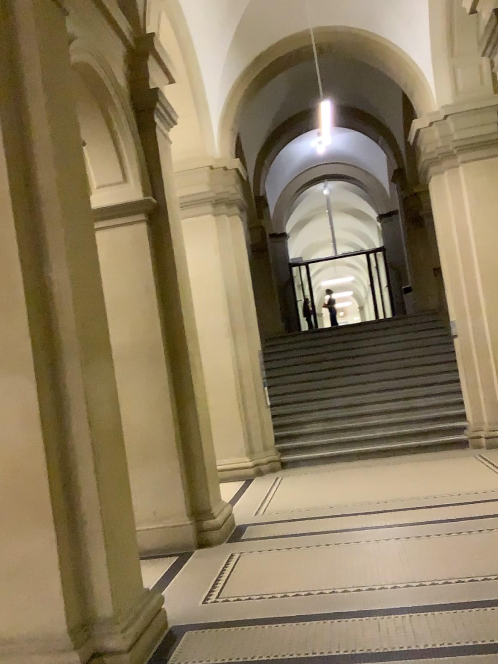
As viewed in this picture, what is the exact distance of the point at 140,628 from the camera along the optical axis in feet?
12.3

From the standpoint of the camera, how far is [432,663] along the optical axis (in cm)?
322

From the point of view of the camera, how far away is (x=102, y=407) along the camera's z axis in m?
3.83

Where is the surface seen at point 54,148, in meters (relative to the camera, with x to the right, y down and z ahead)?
(-1.13, -1.07, 3.94)

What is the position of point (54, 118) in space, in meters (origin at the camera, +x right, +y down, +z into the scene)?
(-1.14, -1.24, 3.97)

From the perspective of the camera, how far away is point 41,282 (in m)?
3.76

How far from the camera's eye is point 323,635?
3702 mm

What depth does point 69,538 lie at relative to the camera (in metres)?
3.68

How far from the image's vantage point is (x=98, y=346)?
392 centimetres

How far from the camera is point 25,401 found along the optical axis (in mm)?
3594

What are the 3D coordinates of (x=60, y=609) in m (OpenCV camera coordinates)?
(-0.99, 1.45, 3.52)

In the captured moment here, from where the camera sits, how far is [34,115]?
3.85 metres
